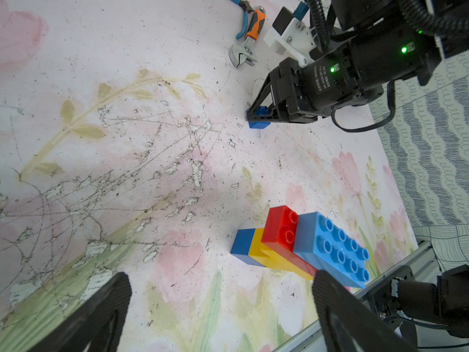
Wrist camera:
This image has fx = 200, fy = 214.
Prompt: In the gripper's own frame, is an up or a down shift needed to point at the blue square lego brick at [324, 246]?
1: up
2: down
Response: 2

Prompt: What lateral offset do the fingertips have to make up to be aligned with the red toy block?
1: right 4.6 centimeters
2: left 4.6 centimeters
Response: 1

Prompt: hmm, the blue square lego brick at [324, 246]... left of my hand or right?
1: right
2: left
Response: 1

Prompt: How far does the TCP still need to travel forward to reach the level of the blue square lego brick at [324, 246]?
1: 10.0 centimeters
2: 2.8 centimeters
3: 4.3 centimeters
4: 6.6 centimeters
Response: 3

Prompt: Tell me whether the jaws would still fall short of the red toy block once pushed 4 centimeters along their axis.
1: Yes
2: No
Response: 1

